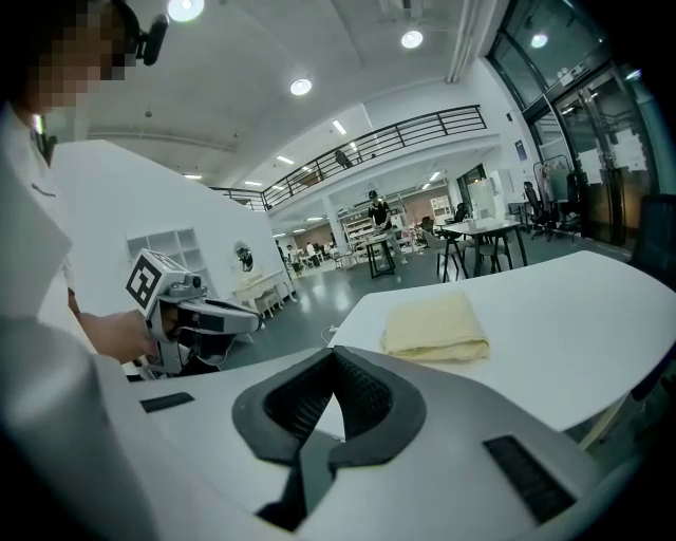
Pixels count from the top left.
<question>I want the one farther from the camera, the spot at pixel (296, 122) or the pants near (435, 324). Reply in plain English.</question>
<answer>The spot at pixel (296, 122) sits farther back.</answer>
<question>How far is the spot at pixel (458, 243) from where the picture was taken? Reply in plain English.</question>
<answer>It's about 1.97 metres away.</answer>
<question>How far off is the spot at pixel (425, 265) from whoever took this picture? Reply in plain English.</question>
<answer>3.02 metres or so.</answer>
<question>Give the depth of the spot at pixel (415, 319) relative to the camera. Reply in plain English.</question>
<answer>The spot at pixel (415, 319) sits about 0.43 metres away.</answer>
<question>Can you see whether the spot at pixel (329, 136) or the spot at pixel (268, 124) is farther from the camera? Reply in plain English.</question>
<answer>The spot at pixel (329, 136) is the farther one.</answer>
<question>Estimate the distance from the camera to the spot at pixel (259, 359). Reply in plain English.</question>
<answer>The spot at pixel (259, 359) sits about 1.67 metres away.</answer>
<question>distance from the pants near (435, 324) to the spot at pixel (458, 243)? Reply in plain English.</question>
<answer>My estimate is 2.26 metres.</answer>
